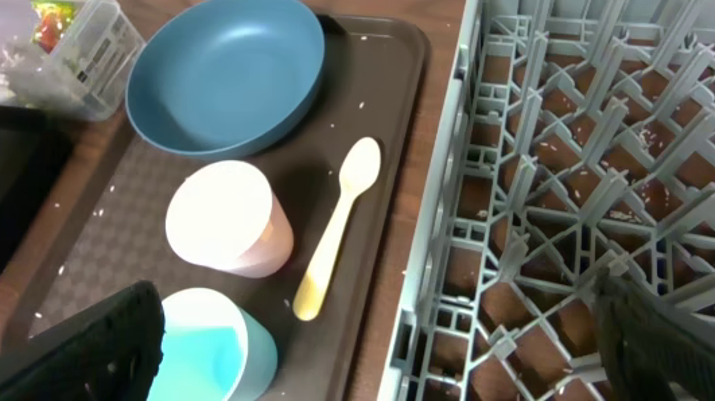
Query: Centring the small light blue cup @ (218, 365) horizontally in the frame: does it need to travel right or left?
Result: Right
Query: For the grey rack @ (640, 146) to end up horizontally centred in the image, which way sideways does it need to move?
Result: Left
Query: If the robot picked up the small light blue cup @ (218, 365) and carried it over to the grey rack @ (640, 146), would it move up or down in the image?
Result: Up
